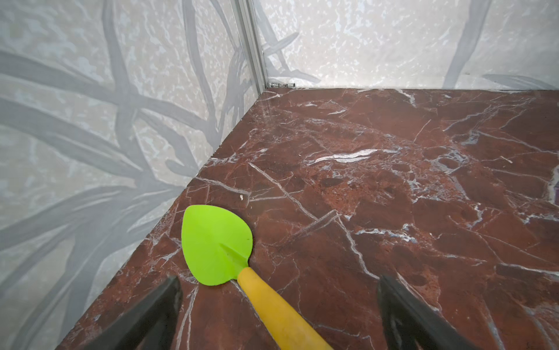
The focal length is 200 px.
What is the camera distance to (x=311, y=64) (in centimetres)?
43.7

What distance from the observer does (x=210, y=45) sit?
1.181 feet

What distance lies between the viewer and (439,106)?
31.3 cm

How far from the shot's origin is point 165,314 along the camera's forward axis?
83 millimetres

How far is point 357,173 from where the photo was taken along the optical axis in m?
0.258

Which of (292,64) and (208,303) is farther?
(292,64)

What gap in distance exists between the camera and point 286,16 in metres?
0.396

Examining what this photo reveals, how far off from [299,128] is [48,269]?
0.359 metres

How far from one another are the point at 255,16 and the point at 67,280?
50.5cm

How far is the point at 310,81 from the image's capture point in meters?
0.463

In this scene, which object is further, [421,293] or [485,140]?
[485,140]

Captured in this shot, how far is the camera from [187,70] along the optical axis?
1.080ft

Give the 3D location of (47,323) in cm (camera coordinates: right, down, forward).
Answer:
(-25.1, 15.2, 21.3)

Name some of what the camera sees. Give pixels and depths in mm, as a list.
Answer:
- green toy shovel (216, 245): 226 mm

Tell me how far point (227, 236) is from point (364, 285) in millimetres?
149

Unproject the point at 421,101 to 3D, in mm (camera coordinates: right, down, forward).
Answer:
(240, -113, 329)

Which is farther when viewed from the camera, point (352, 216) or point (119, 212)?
point (119, 212)

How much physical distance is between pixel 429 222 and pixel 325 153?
144 mm
